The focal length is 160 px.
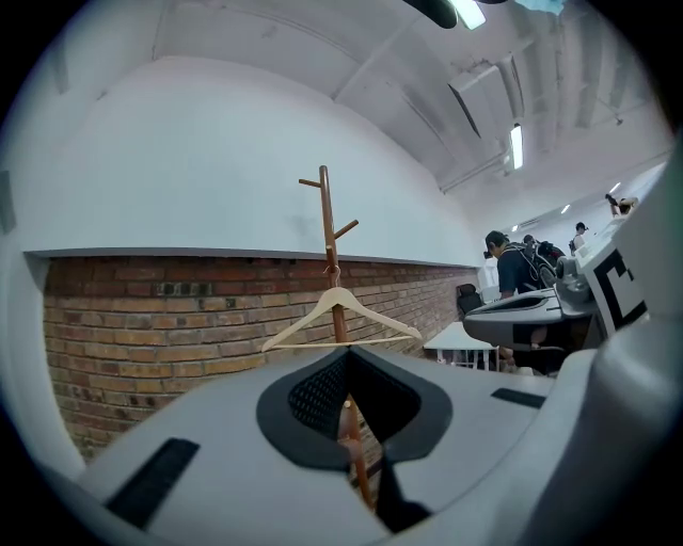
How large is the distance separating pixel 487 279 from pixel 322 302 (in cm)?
395.0

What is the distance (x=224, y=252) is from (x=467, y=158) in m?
3.68

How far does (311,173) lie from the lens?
74.2 centimetres

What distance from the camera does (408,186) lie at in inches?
56.19

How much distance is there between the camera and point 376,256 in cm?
85.8

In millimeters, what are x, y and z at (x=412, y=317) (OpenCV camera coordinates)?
(522, 354, 1134)

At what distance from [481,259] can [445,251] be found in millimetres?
2382

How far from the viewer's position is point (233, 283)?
56.6 cm

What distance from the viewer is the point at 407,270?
4.117 feet

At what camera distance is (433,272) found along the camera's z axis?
60.71 inches

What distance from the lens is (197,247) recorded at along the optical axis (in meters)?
0.40

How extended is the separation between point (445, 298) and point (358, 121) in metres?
2.09

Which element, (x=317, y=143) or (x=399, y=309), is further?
(x=399, y=309)

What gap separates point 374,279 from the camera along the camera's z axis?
1004mm

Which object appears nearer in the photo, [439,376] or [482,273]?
[439,376]

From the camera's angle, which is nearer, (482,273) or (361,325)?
(361,325)

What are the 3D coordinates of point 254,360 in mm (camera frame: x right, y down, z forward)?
(-341, 349, 527)

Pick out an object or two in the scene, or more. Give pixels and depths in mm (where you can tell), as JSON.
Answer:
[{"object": "rack", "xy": [329, 229], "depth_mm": 497}, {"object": "hanger", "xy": [311, 317]}]
